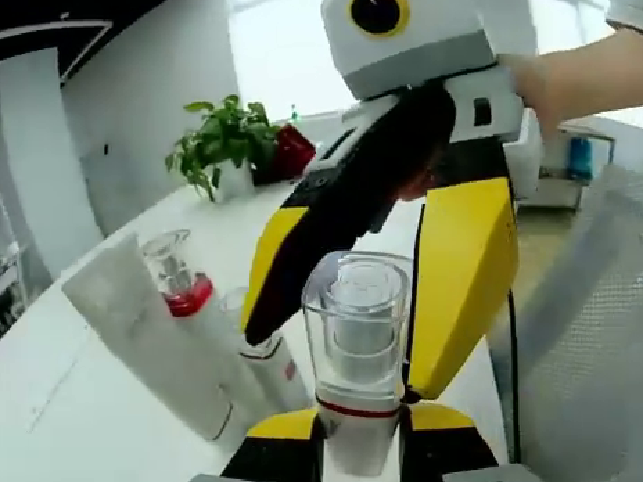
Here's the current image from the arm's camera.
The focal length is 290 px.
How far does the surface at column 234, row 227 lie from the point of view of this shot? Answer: About 67.4 cm.
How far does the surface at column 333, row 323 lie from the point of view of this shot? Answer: About 6.5 cm.
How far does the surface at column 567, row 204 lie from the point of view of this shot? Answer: About 195.1 cm.
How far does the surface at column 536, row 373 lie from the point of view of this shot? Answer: About 17.9 cm.
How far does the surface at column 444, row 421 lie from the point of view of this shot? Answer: About 7.3 cm.
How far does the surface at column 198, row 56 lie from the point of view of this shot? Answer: About 208.5 cm.
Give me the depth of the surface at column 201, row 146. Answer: It's 83.5 cm away.
